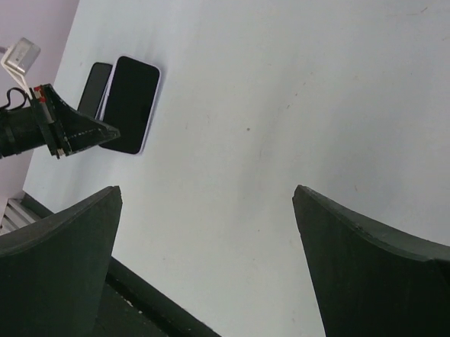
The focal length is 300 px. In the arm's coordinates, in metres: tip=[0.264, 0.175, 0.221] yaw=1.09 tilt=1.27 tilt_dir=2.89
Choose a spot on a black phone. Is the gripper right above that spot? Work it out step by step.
Black phone: pixel (130, 94)
Spot straight below the gripper: (326, 221)
Offset right in the image ≈ -0.256 m
Offset up in the image ≈ 0.206 m
Image right, in the arm's axes = (cos(yaw), sin(yaw)) = (cos(1.09), sin(1.09)) = (0.462, 0.887)
Image up, in the arm's axes = (-sin(yaw), cos(yaw)) = (-0.887, 0.462)
Move = offset right * image right + offset up * image up = -0.256 * (0.462, 0.887) + 0.206 * (-0.887, 0.462) = (-0.301, -0.132) m
Goal = tip + move = (0.264, 0.175) + (-0.301, -0.132) = (-0.037, 0.043) m
Distance to move = sqrt((-0.301)^2 + (-0.132)^2) = 0.329 m
Lined up (within 0.02 m)? 0.329 >= 0.02, so no
